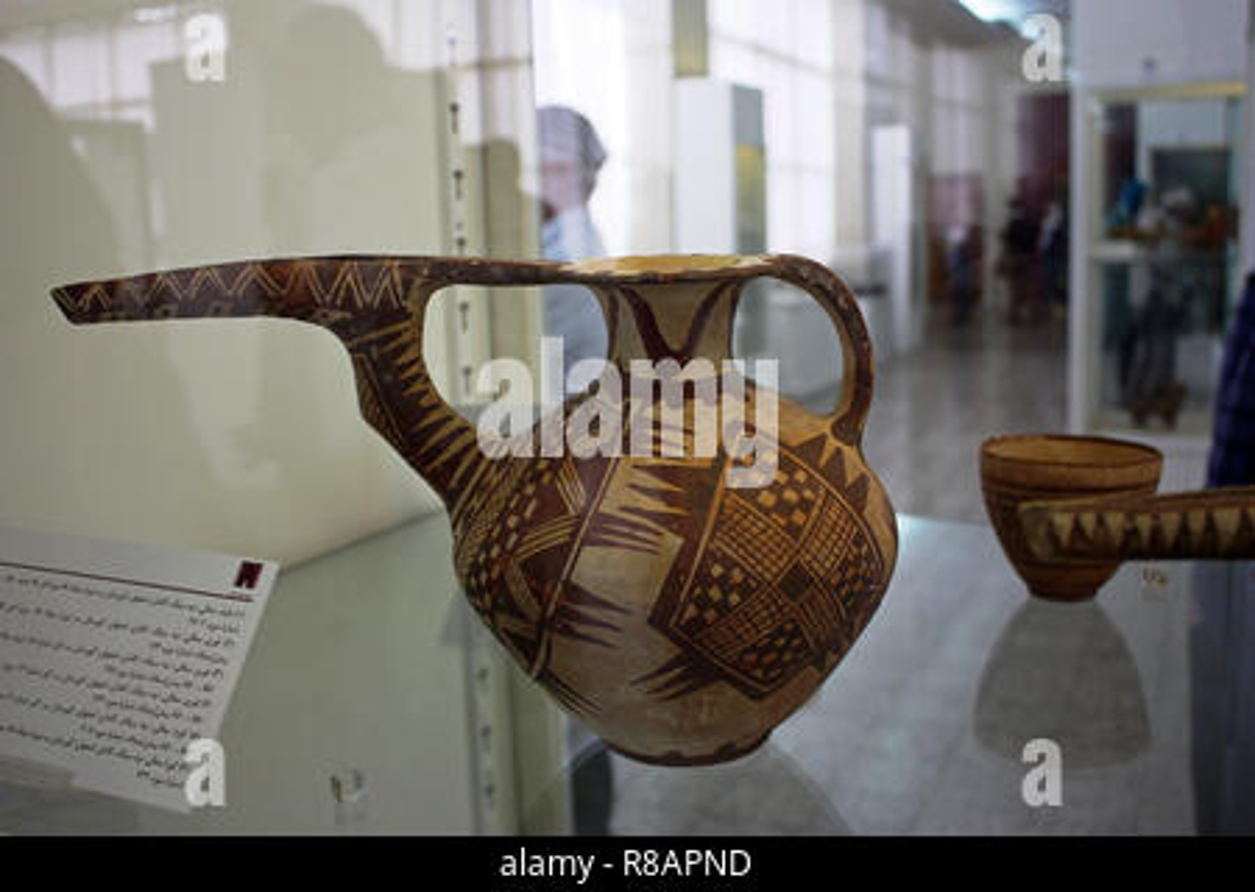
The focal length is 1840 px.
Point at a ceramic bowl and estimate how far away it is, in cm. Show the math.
Location: (1061, 480)
Edge pixels: (1016, 570), (1100, 439)
Span in the image = √((1100 − 1016)² + (570 − 439)²) = 156 px
Real span ≈ 8.0 cm
Depth = focal length × real span / span in the image = 1840 × 8.0 / 156 = 94.4 cm
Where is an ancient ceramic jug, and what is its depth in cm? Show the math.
Location: (606, 533)
Edge pixels: (96, 282), (857, 634)
Span in the image = √((857 − 96)² + (634 − 282)²) = 838 px
Real span ≈ 37.2 cm
Depth = focal length × real span / span in the image = 1840 × 37.2 / 838 = 81.7 cm
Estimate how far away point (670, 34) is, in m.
0.972
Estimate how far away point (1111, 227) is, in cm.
102.4
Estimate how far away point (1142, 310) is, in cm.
108.0
